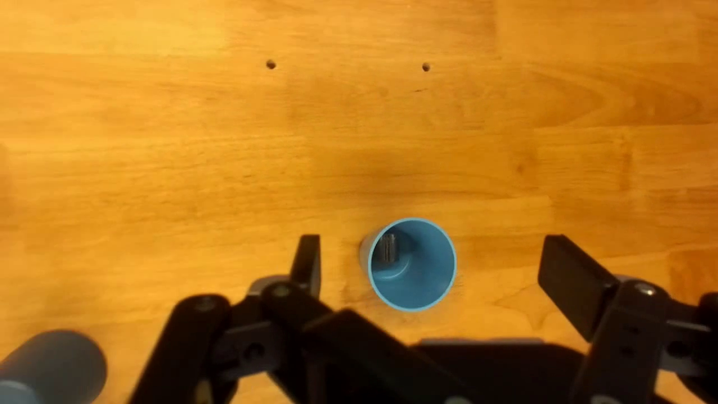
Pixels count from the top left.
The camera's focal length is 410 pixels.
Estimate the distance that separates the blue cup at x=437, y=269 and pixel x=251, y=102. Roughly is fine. 0.23 m.
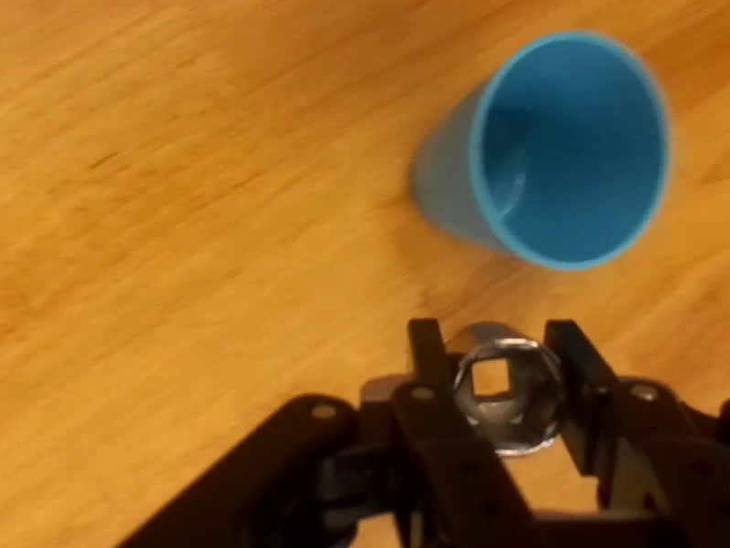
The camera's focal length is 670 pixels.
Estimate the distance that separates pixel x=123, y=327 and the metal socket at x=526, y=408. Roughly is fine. 0.17 m.
